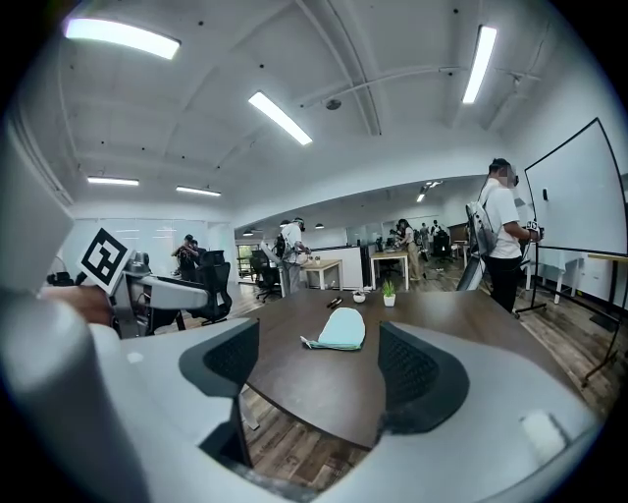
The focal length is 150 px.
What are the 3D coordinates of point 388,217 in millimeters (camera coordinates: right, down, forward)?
(2568, -1135, 4983)

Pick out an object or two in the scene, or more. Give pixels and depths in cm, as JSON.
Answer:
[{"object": "pouch", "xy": [342, 329], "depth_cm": 48.0}]

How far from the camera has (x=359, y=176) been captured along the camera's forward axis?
2893 mm

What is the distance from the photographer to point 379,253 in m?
3.37

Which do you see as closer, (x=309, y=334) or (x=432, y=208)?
(x=309, y=334)

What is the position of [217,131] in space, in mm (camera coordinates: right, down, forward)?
(-2086, -2471, 2258)

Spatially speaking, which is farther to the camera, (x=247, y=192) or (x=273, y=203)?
(x=247, y=192)

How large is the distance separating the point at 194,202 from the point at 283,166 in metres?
3.17

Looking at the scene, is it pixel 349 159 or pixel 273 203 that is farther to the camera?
pixel 273 203

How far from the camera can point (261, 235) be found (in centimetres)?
602.7

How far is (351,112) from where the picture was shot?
219.5 cm

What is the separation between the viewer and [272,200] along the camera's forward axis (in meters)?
4.15

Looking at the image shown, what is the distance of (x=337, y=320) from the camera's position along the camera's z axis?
524 mm

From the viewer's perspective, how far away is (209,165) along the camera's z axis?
325.8 centimetres

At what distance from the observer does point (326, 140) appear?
304.7cm

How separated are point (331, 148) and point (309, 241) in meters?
3.65

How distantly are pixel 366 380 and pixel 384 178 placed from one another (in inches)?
125.25

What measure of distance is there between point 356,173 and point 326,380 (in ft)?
11.07
